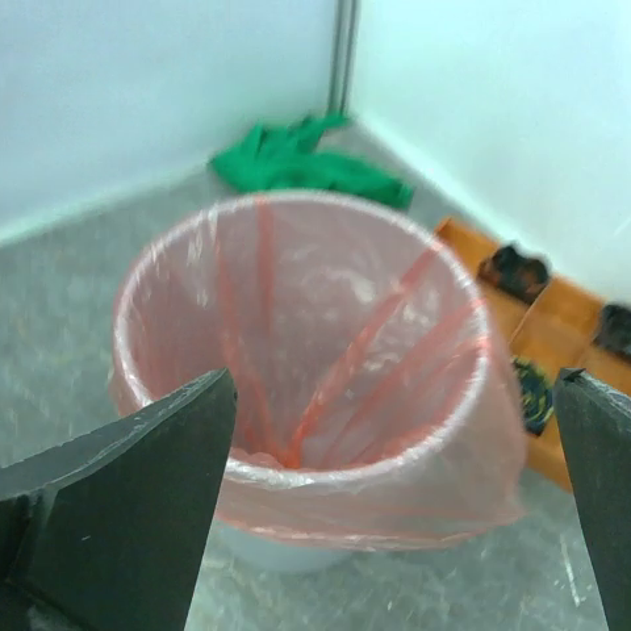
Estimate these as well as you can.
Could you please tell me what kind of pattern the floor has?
A mottled grey pattern.
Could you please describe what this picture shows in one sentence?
A bin lined with a translucent pinkish plastic bag stands on a grey floor between two dark gripper fingers, with a green cloth and an orange tray-like object holding dark items behind it near the corner of pale walls.
Tell me which way, left or right, the TCP should go for the bag located at column 305, row 329.
left
